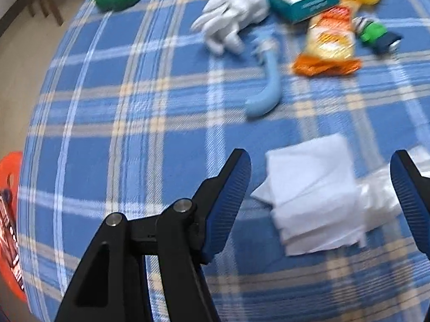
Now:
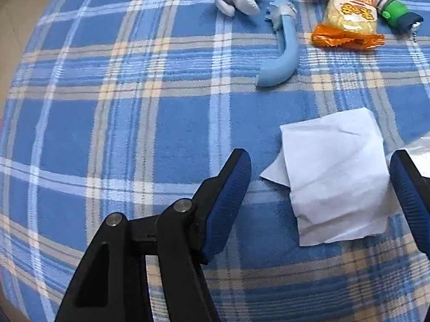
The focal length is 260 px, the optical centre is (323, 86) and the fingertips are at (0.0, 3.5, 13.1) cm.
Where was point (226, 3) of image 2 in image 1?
[216, 42]
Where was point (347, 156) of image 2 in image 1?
[321, 177]
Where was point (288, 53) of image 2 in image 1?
[271, 86]
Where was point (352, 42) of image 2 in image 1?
[331, 69]
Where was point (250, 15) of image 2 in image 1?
[237, 53]
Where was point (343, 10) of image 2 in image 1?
[320, 40]
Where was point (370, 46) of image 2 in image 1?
[348, 70]
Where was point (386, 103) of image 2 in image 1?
[366, 123]
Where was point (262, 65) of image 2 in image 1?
[249, 99]
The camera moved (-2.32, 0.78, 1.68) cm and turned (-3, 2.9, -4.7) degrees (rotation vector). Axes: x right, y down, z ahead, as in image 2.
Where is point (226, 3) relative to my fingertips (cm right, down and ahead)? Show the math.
In image 1: (216, 42)
Lens distortion: large, but it has little effect on this depth
Without the rotation = (216, 42) rotated by (3, -2.9, 4.7) degrees = (204, 17)
Shift in x = 204 − 226 = -22 px
Pixels from centre = 204 − 323 = -119 px
Depth = (focal length × move right − pixels from centre × move ahead) ÷ shift = (260 × (-2.32) − (-119) × 1.68) ÷ (-22) = (-603.2 − (-199.92)) ÷ (-22) = -403.28 ÷ (-22) = 18.3 cm
Right of the camera ≈ -7.4 cm
Down from the camera ≈ -6.4 cm
Offset = (right, down, depth) − fingertips = (-7.4, -6.4, 18.3) − (0.0, 3.5, 13.1) = (-7.4, -9.9, 5.2) cm
Between the fingers? no
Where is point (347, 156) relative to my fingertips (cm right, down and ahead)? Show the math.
In image 1: (321, 177)
Lens distortion: small
Without the rotation = (321, 177) rotated by (3, -2.9, 4.7) degrees = (301, 161)
Shift in x = 301 − 347 = -46 px
Pixels from centre = 301 − 323 = -22 px
Depth = (focal length × move right − pixels from centre × move ahead) ÷ shift = (260 × (-2.32) − (-22) × 1.68) ÷ (-46) = (-603.2 − (-36.96)) ÷ (-46) = -566.24 ÷ (-46) = 12.3 cm
Right of the camera = (x − centre x) × depth ÷ focal length = (347 − 323) × 12.3 ÷ 260 = 1.1 cm
Down from the camera = (y − centre y) × depth ÷ focal length = (156 − 86) × 12.3 ÷ 260 = 3.3 cm
Offset = (right, down, depth) − fingertips = (1.1, 3.3, 12.3) − (0.0, 3.5, 13.1) = (1.1, -0.2, -0.8) cm
Between the fingers? yes
